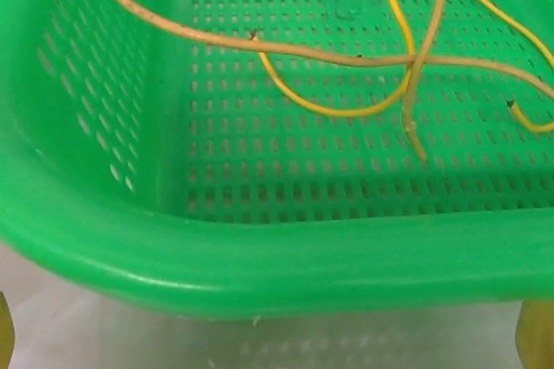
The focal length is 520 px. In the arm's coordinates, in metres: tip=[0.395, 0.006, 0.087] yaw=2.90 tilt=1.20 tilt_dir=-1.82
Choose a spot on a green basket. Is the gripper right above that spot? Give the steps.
Green basket: at (238, 261)
Spot straight below the gripper: (267, 316)
Gap right in the image ≈ -0.006 m
Gap up in the image ≈ 0.004 m
Image right, in the arm's axes = (cos(yaw), sin(yaw)) = (cos(2.90), sin(2.90)) = (-0.971, 0.239)
Image up, in the arm's axes = (-sin(yaw), cos(yaw)) = (-0.239, -0.971)
Move = gap right * image right + gap up * image up = -0.006 * (-0.971, 0.239) + 0.004 * (-0.239, -0.971) = (0.005, -0.005) m
Goal = tip + move = (0.395, 0.006) + (0.005, -0.005) = (0.400, 0.001) m
Length of the move = sqrt(0.005^2 + (-0.005)^2) = 0.007 m
Lined up (within 0.02 m)? 0.007 < 0.02, so yes
